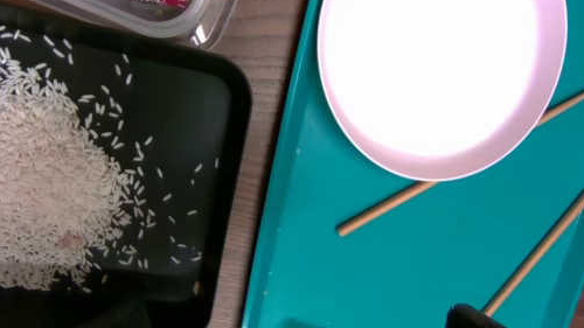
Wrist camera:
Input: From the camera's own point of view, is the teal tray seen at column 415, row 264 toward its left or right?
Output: right
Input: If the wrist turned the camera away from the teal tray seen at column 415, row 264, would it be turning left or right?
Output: left
